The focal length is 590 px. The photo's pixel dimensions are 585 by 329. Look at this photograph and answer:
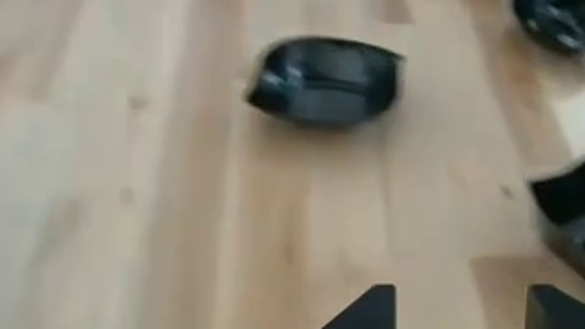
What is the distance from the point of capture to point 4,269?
30.4 cm

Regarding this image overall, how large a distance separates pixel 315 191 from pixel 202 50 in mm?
149

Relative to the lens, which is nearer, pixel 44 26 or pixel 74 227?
pixel 74 227

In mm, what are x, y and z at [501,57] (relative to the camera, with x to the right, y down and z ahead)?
(162, -83, 444)

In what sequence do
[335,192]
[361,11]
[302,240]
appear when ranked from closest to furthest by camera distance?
[302,240] → [335,192] → [361,11]

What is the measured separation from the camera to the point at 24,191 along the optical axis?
0.34 meters

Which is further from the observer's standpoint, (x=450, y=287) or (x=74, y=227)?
(x=74, y=227)

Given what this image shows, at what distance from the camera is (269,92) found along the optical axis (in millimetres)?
365

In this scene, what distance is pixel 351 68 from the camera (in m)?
0.38

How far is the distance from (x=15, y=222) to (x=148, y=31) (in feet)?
0.57

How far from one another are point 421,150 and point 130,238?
17.5 centimetres

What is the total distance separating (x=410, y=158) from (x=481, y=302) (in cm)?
10.8

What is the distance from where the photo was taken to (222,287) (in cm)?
29.7

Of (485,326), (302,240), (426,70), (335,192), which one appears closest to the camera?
(485,326)

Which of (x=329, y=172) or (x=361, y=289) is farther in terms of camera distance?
(x=329, y=172)

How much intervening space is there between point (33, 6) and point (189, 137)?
0.560ft

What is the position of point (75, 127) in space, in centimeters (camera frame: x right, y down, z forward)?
(-12.1, -2.0, 37.5)

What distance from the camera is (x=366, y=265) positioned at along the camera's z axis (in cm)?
30.6

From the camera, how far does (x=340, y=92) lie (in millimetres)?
366

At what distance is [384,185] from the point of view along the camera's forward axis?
347 millimetres

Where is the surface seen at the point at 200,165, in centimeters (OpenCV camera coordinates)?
(-5.0, 0.1, 35.6)

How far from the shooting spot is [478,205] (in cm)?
33.7

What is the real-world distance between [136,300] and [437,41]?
0.29 meters
